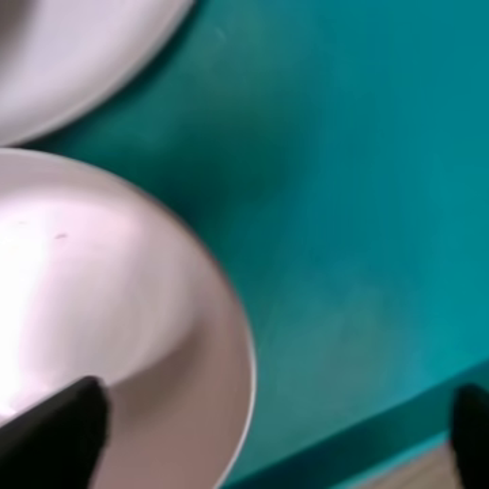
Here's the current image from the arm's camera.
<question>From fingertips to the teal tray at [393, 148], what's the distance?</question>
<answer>102 millimetres</answer>
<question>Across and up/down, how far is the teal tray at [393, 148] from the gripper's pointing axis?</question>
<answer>41 millimetres to the right; 34 millimetres up</answer>
